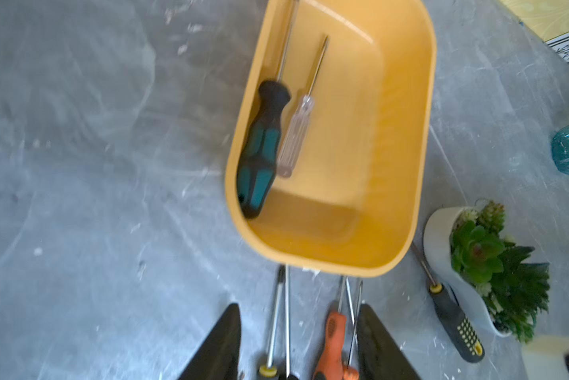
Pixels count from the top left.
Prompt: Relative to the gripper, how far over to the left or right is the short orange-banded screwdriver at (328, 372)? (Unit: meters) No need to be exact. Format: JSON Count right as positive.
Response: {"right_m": 0.03}

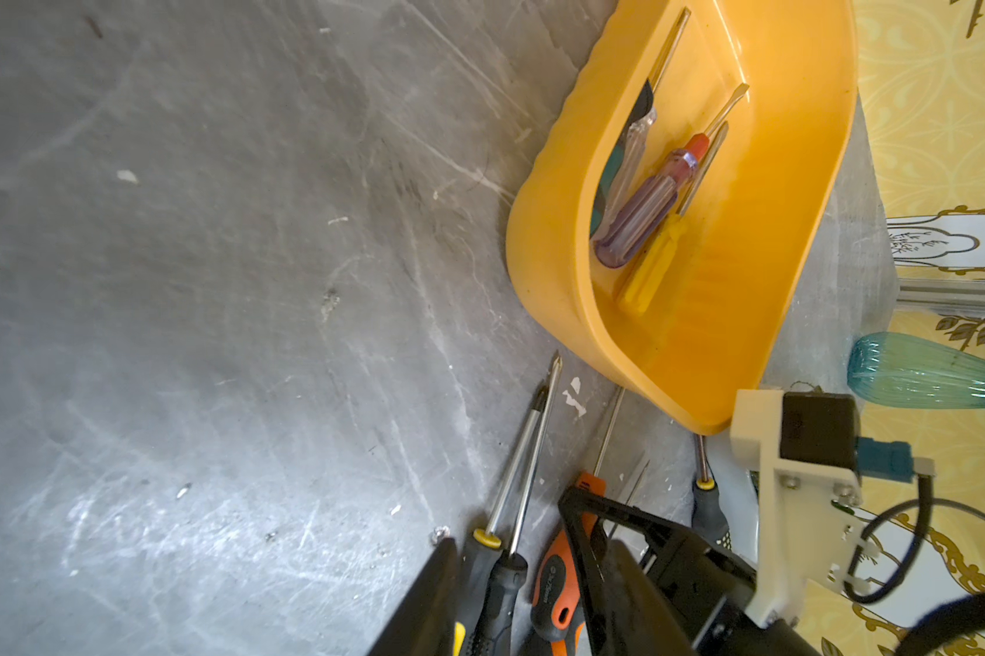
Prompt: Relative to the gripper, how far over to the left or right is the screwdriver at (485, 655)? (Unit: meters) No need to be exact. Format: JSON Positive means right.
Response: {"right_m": -0.02}

